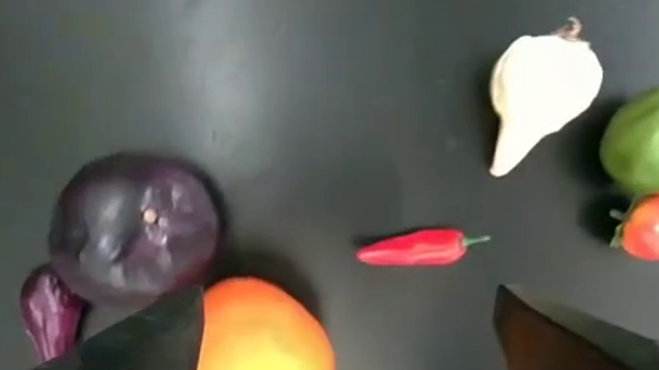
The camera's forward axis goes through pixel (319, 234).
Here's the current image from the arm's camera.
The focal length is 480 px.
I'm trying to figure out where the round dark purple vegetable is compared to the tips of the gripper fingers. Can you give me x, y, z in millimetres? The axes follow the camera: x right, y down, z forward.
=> (-81, -17, 78)
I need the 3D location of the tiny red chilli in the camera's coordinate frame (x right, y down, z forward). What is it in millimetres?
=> (49, 8, 229)
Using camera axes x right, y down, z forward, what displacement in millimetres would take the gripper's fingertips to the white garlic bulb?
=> (84, -77, 94)
